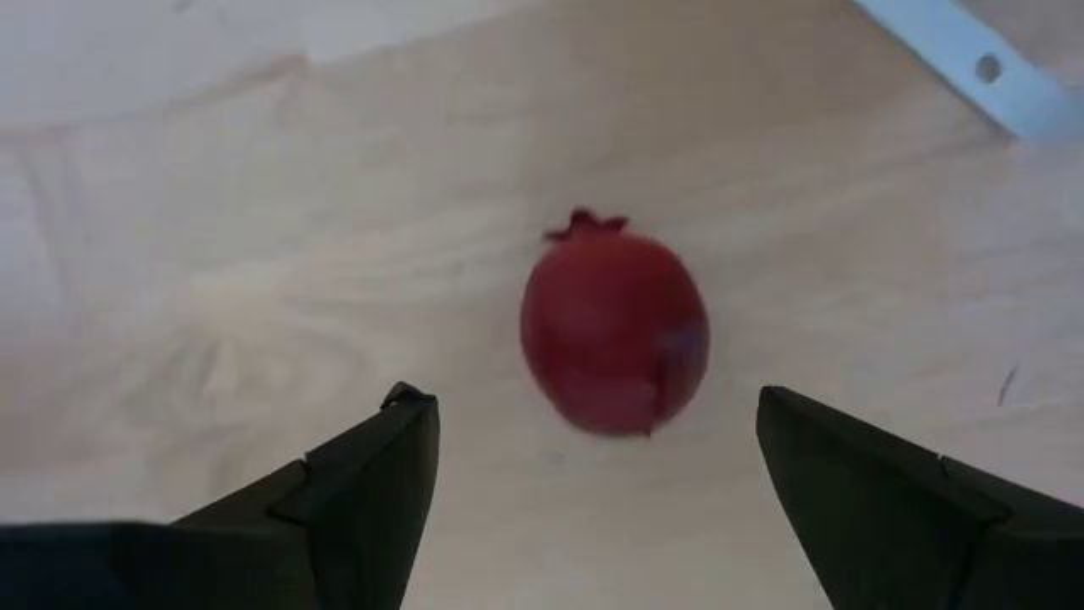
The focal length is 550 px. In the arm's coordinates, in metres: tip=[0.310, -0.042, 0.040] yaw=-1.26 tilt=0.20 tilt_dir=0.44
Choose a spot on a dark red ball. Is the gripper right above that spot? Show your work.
Dark red ball: pixel (613, 331)
Spot straight below the gripper: (593, 388)
Offset right in the image: about 0.005 m
Offset up in the image: about 0.013 m
Image right, in the arm's axes = (cos(yaw), sin(yaw)) = (cos(-1.26), sin(-1.26)) = (0.306, -0.952)
Image up, in the arm's axes = (-sin(yaw), cos(yaw)) = (0.952, 0.306)
Move = offset right * image right + offset up * image up = 0.005 * (0.306, -0.952) + 0.013 * (0.952, 0.306) = (0.014, -0.001) m
Target = tip + move = (0.310, -0.042) + (0.014, -0.001) = (0.324, -0.043) m
Distance to move = sqrt(0.014^2 + (-0.001)^2) = 0.014 m
Lined up (within 0.02 m)? 0.014 < 0.02, so yes
